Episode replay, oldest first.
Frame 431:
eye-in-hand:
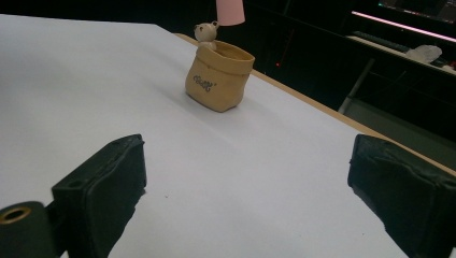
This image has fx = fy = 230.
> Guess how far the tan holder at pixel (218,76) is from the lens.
299 mm.
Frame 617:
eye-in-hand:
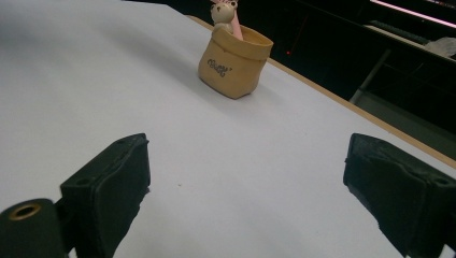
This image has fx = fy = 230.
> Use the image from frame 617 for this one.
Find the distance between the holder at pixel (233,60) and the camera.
284 mm.
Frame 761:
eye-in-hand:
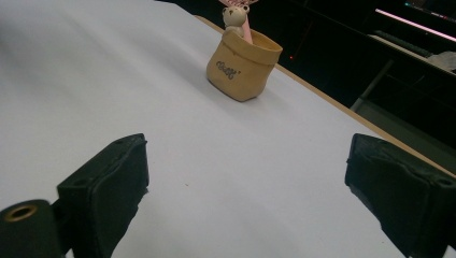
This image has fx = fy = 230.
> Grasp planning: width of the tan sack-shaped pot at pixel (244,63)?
78 mm.
